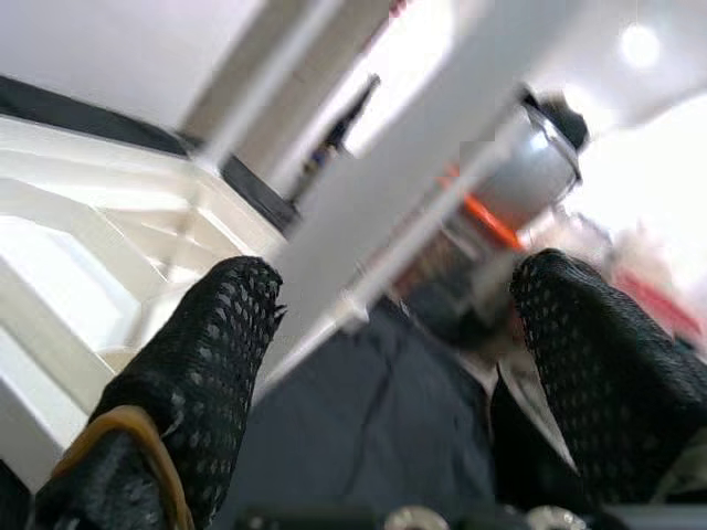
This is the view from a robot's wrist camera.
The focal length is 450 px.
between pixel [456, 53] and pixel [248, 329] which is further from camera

Pixel [456, 53].

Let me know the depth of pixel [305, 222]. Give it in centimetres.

Roughly 16.4 centimetres.

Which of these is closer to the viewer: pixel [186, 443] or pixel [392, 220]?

Pixel [186, 443].

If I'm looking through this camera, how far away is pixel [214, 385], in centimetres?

Roughly 6.3 centimetres.

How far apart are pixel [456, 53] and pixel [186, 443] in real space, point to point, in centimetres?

Roughly 14.3 centimetres.

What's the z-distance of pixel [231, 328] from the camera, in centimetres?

Roughly 7.3 centimetres.

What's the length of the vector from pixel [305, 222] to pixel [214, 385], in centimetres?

Roughly 10.5 centimetres.

